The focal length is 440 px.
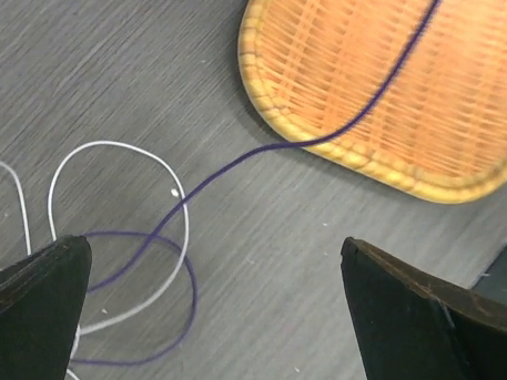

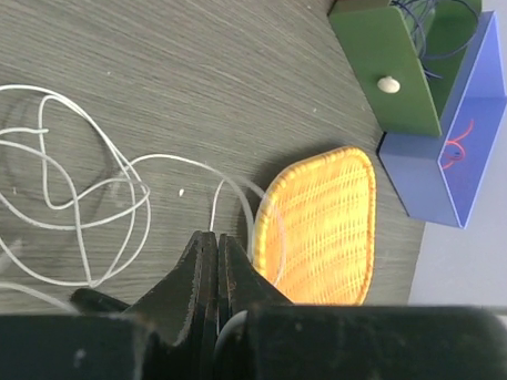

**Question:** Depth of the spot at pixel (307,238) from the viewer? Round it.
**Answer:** approx. 43 cm

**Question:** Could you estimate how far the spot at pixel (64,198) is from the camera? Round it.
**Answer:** approx. 24 cm

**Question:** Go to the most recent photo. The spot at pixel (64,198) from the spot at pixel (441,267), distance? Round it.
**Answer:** approx. 65 cm

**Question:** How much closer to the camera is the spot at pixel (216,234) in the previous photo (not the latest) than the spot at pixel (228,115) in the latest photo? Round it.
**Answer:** 7 cm

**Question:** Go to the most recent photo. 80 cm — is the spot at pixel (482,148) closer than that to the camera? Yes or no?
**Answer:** yes

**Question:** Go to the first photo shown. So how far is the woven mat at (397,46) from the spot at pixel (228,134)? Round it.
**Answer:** approx. 13 cm

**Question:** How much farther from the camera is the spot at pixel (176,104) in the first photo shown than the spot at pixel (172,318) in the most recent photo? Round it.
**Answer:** 18 cm

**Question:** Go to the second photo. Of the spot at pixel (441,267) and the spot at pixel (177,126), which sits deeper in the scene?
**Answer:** the spot at pixel (441,267)

